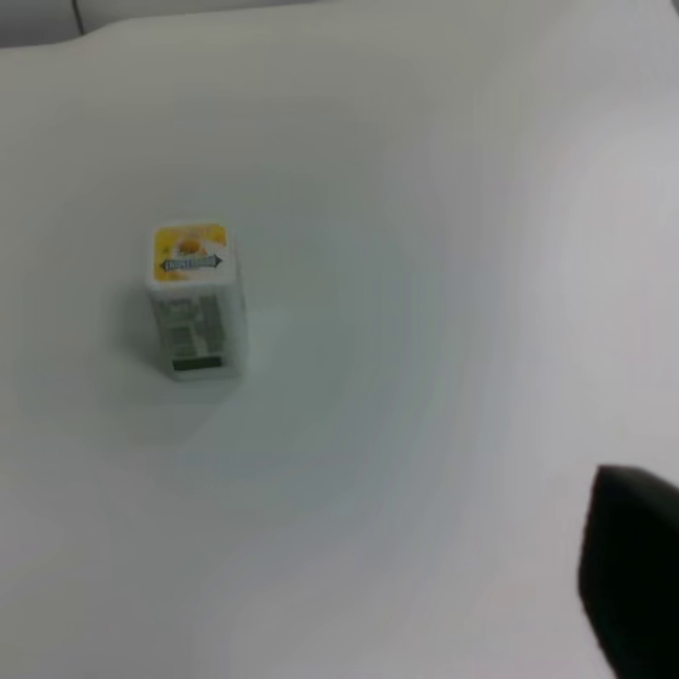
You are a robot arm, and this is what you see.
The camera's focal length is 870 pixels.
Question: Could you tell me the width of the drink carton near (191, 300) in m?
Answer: 0.043 metres

